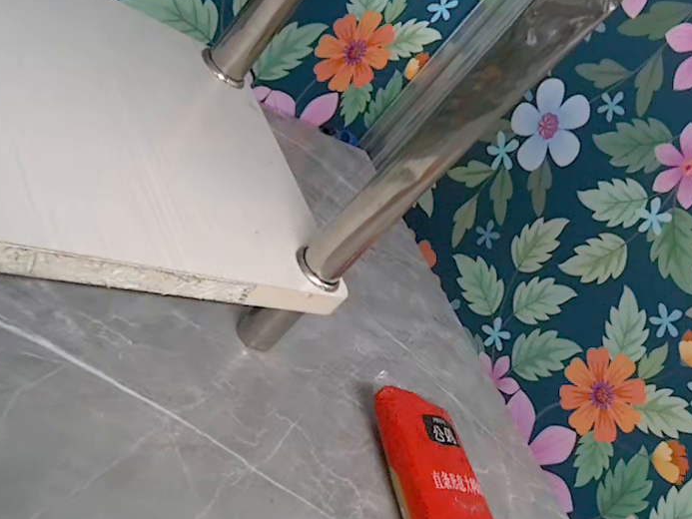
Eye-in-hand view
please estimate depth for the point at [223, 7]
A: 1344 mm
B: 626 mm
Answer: B
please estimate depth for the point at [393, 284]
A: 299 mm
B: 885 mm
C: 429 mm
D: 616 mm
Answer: D
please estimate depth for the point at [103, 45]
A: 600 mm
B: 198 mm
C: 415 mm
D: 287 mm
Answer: C
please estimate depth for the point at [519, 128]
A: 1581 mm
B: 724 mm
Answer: B
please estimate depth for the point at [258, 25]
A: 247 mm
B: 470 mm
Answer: B
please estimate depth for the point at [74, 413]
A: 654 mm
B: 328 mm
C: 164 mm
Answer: B
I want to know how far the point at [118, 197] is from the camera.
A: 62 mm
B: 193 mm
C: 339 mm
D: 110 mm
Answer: C
